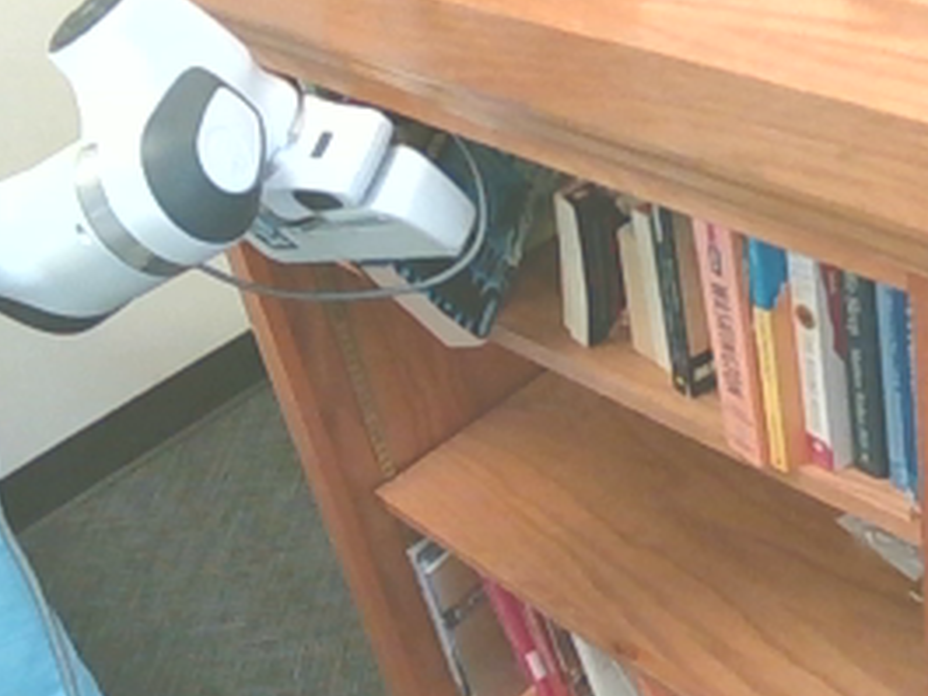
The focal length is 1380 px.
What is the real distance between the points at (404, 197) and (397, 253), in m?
0.07
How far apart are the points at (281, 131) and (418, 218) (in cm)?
9.9
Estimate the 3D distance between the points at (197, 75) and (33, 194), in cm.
11.3
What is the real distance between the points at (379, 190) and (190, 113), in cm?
13.6
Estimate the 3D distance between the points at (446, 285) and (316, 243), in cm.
9.5
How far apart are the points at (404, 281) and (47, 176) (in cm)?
28.2
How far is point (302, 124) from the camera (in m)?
0.86
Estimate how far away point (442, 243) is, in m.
0.88
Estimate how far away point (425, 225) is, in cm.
86.9
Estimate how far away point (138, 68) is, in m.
0.77
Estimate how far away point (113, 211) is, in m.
0.75
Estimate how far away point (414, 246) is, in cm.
90.3
